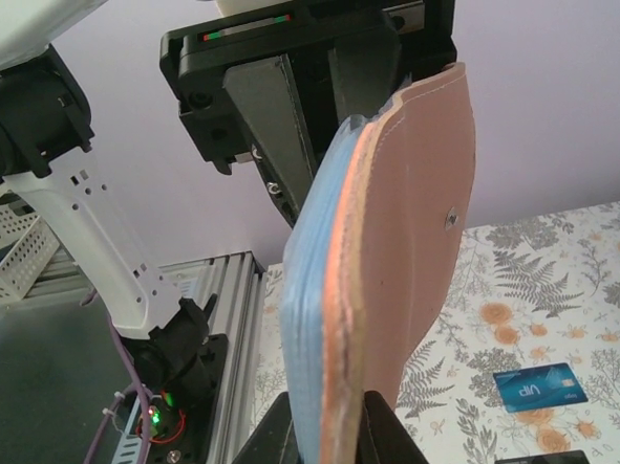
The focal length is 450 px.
With the gripper camera view in mind, would the blue card be wider than 100 mm? no
Determine whether the blue card must move left or right to become horizontally centred in the image. left
